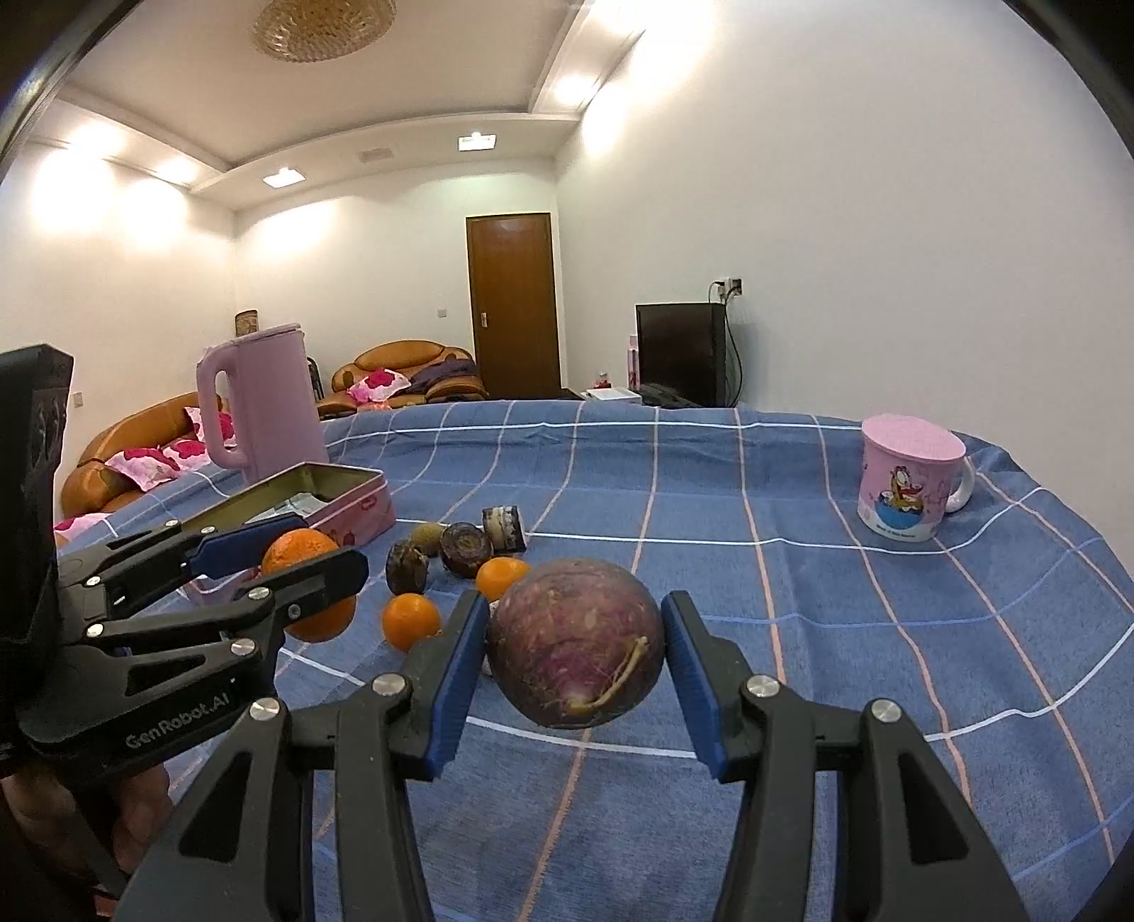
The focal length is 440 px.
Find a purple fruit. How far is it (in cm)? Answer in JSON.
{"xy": [576, 644], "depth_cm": 9.4}
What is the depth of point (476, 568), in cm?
29.1
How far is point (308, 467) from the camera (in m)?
0.422
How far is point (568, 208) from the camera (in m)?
3.570
